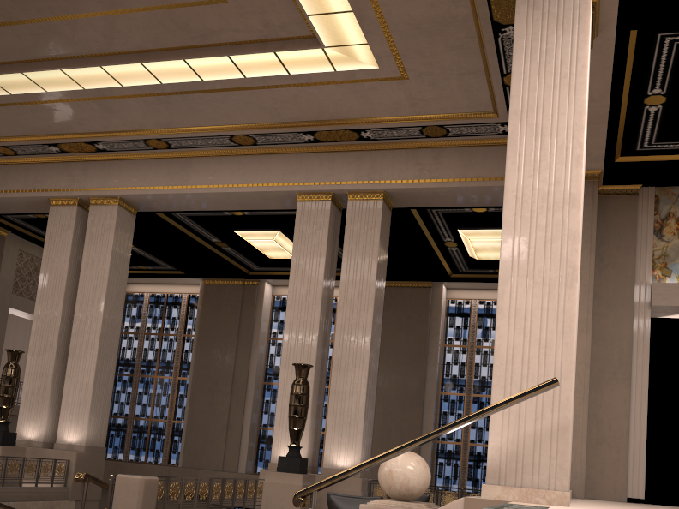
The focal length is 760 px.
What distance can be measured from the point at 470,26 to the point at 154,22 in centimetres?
468

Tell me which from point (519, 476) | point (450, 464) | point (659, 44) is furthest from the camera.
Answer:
point (450, 464)

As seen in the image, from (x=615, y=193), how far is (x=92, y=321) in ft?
34.5

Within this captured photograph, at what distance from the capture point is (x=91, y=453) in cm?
1508

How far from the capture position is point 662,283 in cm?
1253

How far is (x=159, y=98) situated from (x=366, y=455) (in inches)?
293

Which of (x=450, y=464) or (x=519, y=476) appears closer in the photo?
(x=519, y=476)

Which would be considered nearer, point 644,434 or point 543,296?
point 543,296

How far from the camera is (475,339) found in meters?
20.6

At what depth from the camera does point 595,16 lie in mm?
8778

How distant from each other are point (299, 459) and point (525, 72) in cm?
727

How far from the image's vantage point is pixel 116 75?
13349 millimetres

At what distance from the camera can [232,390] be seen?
71.1 ft

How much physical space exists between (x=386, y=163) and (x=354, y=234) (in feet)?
4.76

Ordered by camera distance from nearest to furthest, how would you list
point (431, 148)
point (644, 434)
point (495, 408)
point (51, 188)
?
point (495, 408) → point (644, 434) → point (431, 148) → point (51, 188)

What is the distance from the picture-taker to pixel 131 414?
75.8ft

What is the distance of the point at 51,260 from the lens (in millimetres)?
16469

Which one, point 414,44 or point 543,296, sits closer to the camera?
point 543,296

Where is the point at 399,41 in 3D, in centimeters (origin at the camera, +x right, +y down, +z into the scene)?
(87, -306, 1152)

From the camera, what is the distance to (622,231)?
13067 millimetres

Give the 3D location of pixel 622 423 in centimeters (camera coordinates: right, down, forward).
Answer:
(467, 277, 1213)

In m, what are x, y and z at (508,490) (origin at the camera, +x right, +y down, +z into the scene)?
(1.46, 2.03, 6.30)

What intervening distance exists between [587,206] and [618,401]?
3.26 m
